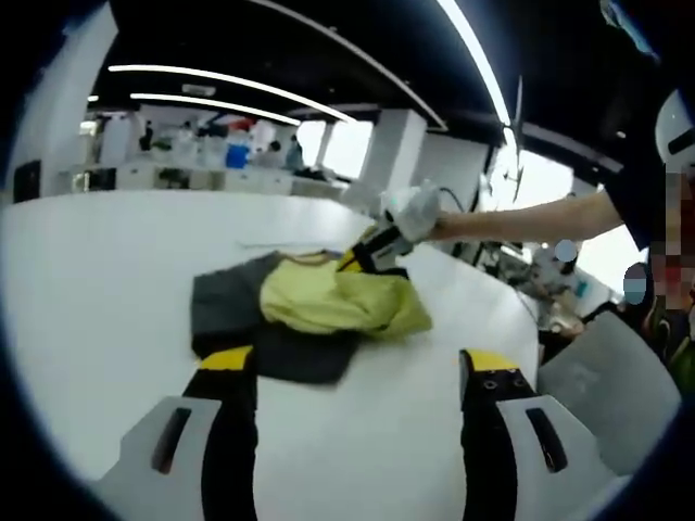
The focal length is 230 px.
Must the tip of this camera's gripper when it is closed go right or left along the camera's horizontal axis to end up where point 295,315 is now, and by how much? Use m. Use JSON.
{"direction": "left", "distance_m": 0.071}

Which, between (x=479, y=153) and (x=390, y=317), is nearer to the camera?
(x=390, y=317)

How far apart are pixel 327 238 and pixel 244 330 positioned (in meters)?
0.439

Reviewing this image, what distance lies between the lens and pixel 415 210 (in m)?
0.286

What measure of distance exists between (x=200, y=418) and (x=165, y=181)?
5.067 m

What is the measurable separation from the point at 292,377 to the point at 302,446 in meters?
0.076

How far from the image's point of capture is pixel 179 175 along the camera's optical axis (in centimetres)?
343.5

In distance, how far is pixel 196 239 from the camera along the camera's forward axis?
0.403 m

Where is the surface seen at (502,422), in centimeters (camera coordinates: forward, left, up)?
(5.0, -4.9, -5.6)

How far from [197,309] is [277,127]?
22.470 ft

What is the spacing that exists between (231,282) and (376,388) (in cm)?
25.0

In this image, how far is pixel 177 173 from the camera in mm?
3389

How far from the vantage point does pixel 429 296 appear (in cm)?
47.3

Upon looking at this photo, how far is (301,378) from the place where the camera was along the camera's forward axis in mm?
201

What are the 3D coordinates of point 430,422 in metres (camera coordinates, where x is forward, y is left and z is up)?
(0.181, -0.076, -0.172)

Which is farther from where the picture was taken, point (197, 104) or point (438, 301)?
point (197, 104)

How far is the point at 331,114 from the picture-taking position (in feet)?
17.478

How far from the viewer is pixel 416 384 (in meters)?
0.232

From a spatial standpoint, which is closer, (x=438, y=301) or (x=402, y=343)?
(x=402, y=343)

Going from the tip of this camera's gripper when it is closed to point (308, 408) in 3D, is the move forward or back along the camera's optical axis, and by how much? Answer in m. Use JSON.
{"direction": "forward", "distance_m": 0.048}

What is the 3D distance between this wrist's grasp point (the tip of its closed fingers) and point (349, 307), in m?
0.167

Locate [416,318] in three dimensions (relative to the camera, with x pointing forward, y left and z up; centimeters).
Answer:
(28.0, -7.7, -8.1)

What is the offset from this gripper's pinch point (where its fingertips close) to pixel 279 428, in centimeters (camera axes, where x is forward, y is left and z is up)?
(2.0, 6.1, -9.4)

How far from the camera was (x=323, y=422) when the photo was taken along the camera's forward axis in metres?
0.162

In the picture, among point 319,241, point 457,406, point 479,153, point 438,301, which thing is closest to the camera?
point 457,406

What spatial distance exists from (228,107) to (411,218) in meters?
7.167

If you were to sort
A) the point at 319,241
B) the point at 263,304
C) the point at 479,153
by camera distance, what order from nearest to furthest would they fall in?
the point at 263,304
the point at 319,241
the point at 479,153
